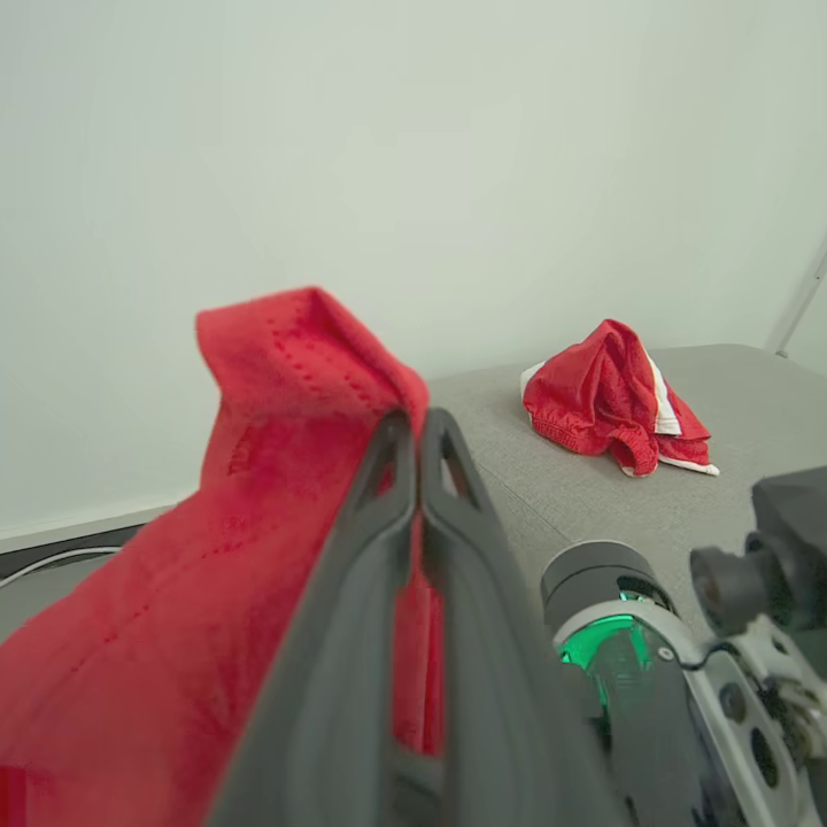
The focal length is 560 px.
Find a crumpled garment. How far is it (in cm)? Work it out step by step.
Location: (603, 402)
Endpoints: (581, 454), (670, 388)
Size in the image = sqrt((670 - 581)**2 + (454 - 388)**2) = 111 px
Actual size ~ 10.5 cm
Depth = focal length * actual size / size in the image = 560 * 10.5 / 111 = 53.0 cm
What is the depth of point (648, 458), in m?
0.516
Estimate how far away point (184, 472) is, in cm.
71.8
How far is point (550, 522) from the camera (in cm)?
49.0
